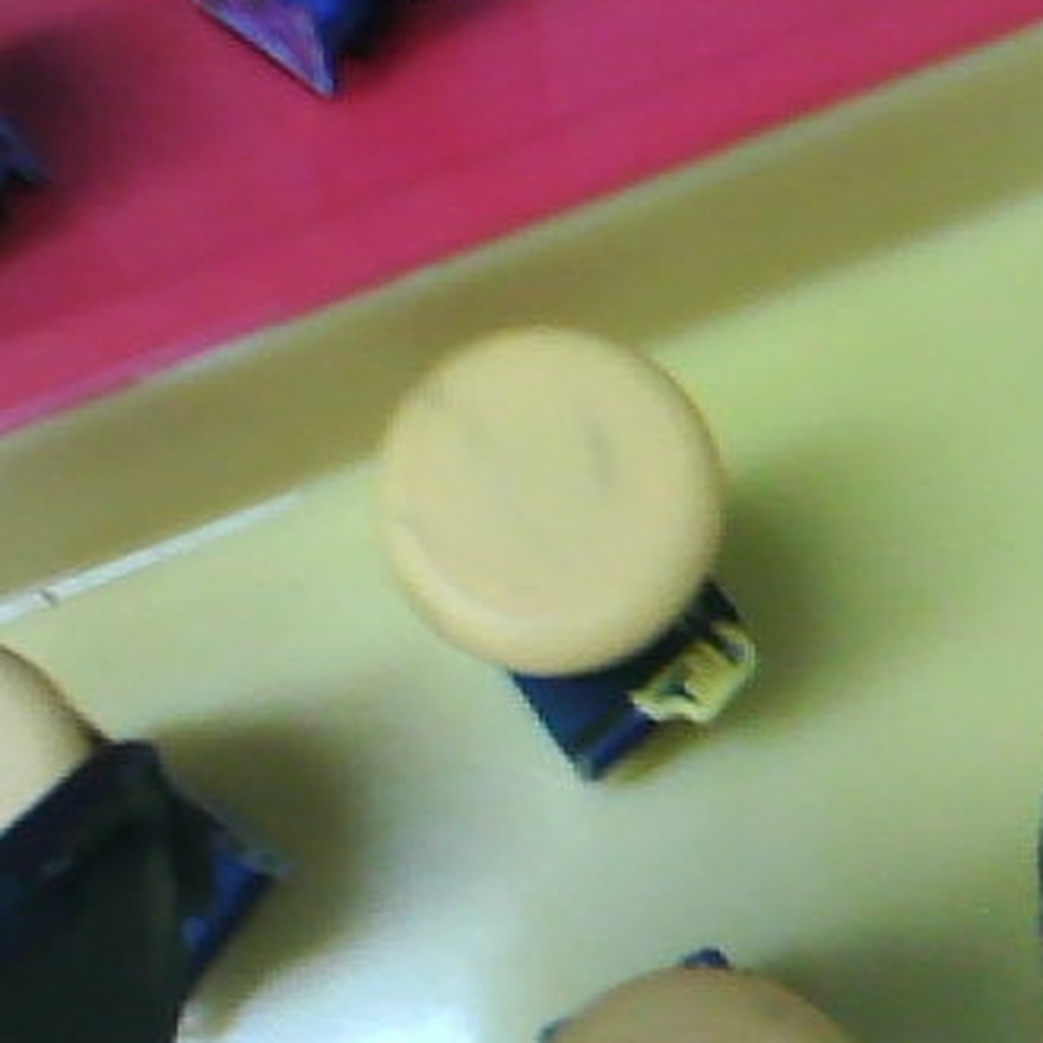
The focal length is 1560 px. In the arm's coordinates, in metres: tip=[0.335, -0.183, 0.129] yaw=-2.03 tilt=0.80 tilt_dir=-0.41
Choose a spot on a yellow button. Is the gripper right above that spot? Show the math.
Yellow button: pixel (550, 505)
Where the gripper would land: (661, 926)
Offset right in the image ~ -0.010 m
Offset up in the image ~ 0.043 m
Image right, in the arm's axes = (cos(yaw), sin(yaw)) = (cos(-2.03), sin(-2.03)) = (-0.443, -0.896)
Image up, in the arm's axes = (-sin(yaw), cos(yaw)) = (0.896, -0.443)
Move = offset right * image right + offset up * image up = -0.010 * (-0.443, -0.896) + 0.043 * (0.896, -0.443) = (0.043, -0.010) m
Target = tip + move = (0.335, -0.183) + (0.043, -0.010) = (0.378, -0.193) m
Length of the move = sqrt(0.043**2 + (-0.010)**2) = 0.044 m
Lined up (within 0.02 m)? 0.044 >= 0.02, so no
